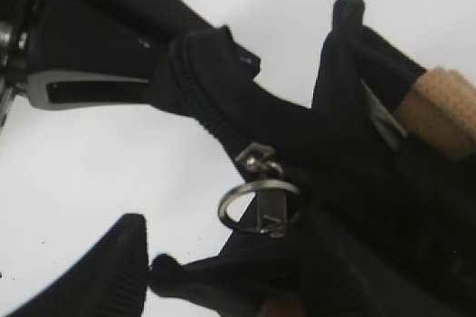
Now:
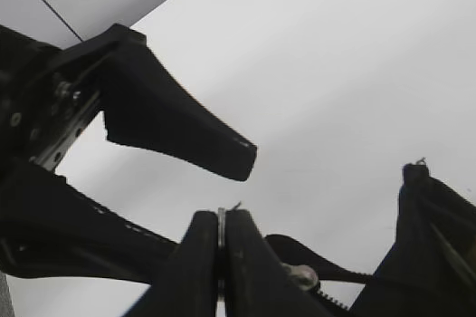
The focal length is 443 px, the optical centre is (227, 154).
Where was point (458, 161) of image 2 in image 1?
[378, 25]
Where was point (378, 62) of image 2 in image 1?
out of view
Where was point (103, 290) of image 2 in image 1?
out of view
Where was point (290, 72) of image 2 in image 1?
out of view
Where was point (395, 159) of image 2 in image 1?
[314, 25]
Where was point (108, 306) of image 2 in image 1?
out of view
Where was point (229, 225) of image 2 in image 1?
on the gripper
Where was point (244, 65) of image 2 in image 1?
out of view
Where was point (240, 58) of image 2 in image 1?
out of view
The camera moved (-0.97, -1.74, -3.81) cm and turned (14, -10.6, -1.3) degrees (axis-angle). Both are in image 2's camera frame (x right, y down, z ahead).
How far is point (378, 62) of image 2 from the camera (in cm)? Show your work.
Same point in image 1: out of view, so can't triangulate
Depth ≈ 41.7 cm
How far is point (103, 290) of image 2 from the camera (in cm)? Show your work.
Same point in image 1: out of view, so can't triangulate
Depth ≈ 41.7 cm
